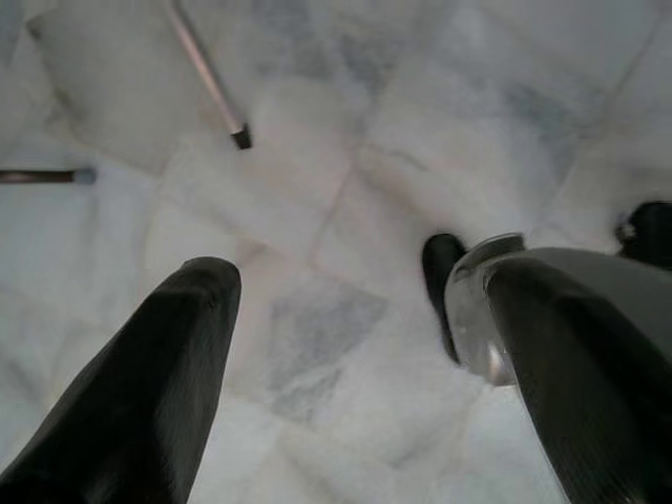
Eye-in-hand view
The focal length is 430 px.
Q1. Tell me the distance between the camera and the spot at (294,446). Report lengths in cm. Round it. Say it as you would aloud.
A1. sixty-eight centimetres

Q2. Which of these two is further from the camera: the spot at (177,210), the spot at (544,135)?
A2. the spot at (177,210)

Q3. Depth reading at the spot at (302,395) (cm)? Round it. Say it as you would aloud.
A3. sixty-six centimetres

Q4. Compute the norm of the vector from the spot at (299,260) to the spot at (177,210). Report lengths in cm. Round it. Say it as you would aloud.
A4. twenty-one centimetres

